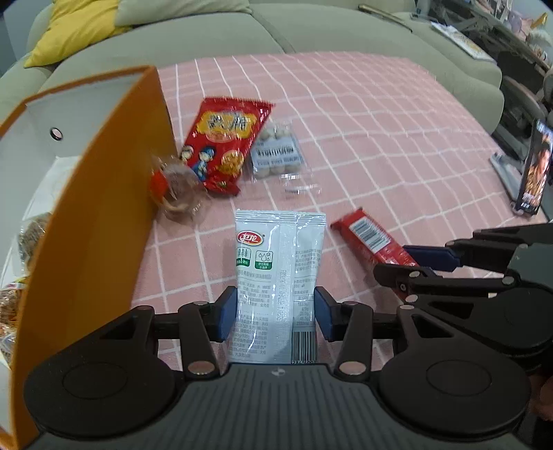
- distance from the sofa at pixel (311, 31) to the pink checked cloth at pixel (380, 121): 43.5 centimeters
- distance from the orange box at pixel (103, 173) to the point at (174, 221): 9.9 centimeters
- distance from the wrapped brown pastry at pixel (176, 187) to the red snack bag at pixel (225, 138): 7.7 centimeters
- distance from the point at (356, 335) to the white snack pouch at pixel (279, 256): 9.4 centimeters
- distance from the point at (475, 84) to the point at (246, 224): 104.2 centimeters
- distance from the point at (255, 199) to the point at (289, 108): 16.5 centimeters
